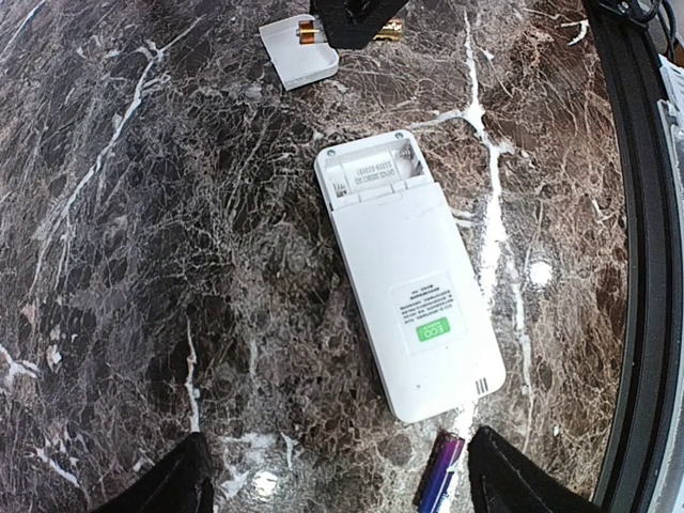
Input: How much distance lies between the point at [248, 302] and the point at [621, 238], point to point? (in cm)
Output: around 22.1 cm
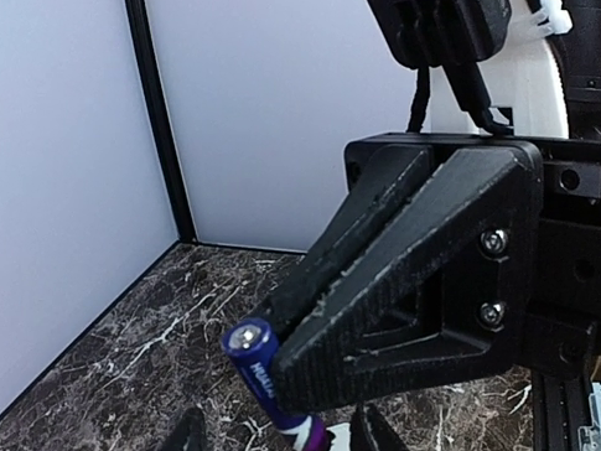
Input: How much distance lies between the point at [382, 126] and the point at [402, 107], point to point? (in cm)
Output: around 5.3 cm
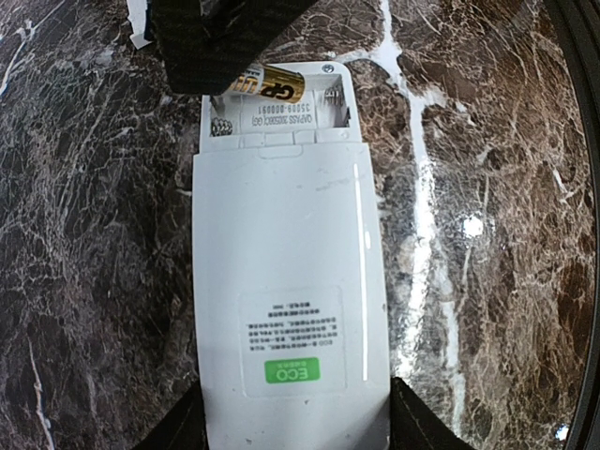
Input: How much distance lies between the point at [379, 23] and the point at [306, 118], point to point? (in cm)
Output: around 7.0 cm
